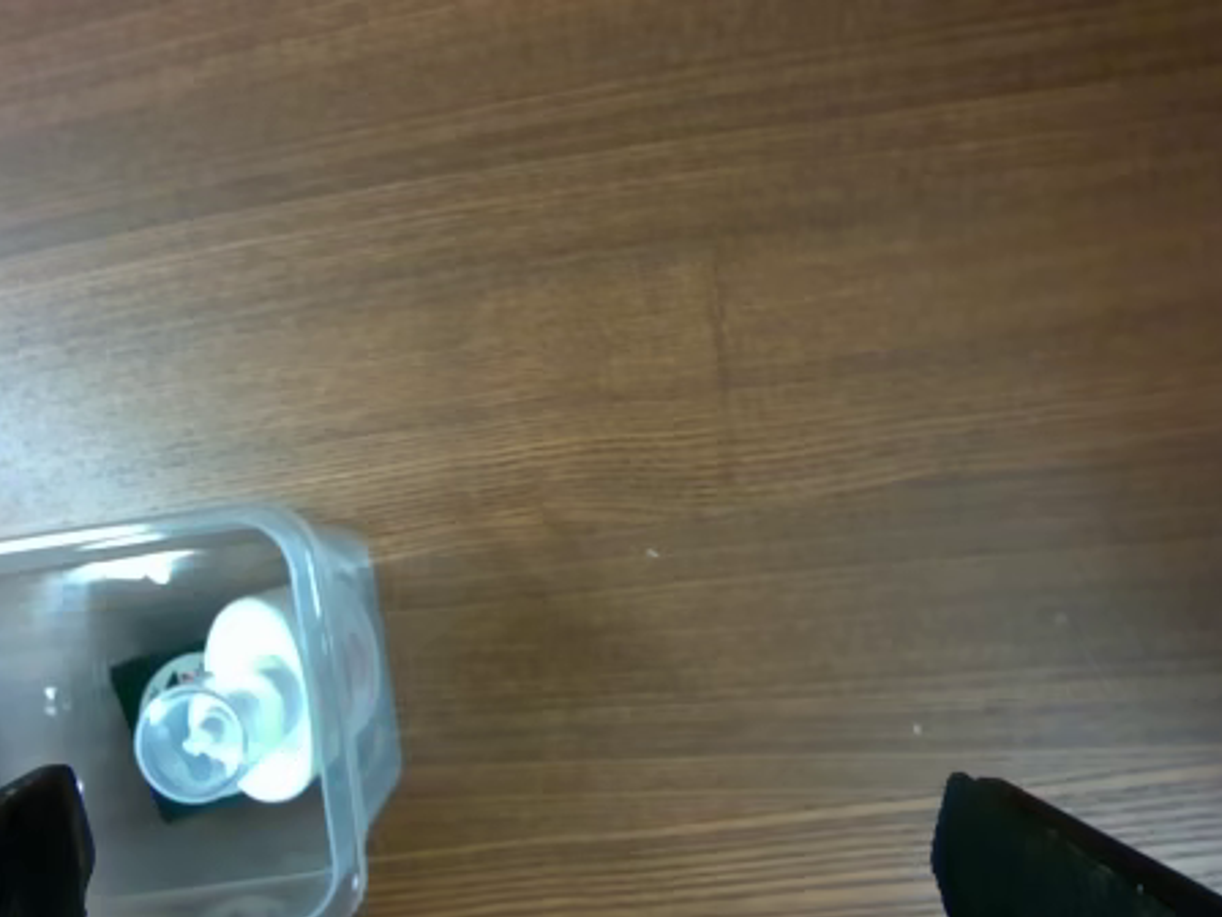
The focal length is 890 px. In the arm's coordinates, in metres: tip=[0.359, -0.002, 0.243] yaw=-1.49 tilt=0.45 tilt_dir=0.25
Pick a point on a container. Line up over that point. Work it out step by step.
Container: pixel (55, 609)
Where the gripper would land: (588, 588)
Offset right in the picture ≈ -0.226 m
Offset up in the picture ≈ -0.014 m
Picture right, in the arm's axes = (cos(yaw), sin(yaw)) = (cos(-1.49), sin(-1.49)) = (0.081, -0.997)
Picture up, in the arm's axes = (-sin(yaw), cos(yaw)) = (0.997, 0.081)
Move = offset right × picture right + offset up × picture up = -0.226 × (0.081, -0.997) + (-0.014) × (0.997, 0.081) = (-0.032, 0.224) m
Goal = tip + move = (0.359, -0.002) + (-0.032, 0.224) = (0.327, 0.222) m
Length of the move = √((-0.032)² + 0.224²) = 0.226 m
Lined up already (within 0.02 m)? 0.226 ≥ 0.02, so no
